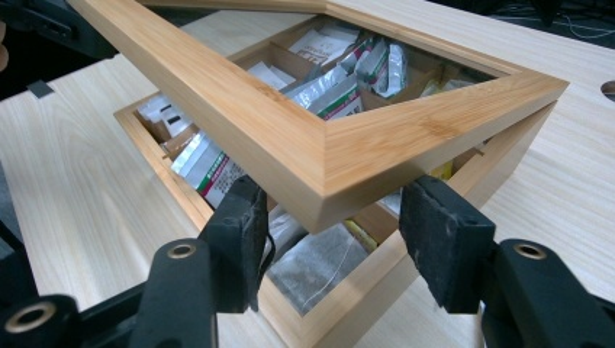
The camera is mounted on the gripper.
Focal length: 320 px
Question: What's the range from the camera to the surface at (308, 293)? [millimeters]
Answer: Roughly 165mm from the viewpoint.

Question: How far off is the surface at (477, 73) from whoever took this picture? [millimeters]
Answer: Close to 235mm.

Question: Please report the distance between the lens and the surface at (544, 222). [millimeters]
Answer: It's roughly 233mm from the lens.

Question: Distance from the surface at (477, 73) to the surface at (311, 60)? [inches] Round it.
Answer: About 5in, straight-line.

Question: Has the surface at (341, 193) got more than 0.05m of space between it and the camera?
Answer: yes

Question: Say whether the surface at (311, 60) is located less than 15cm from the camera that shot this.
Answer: no

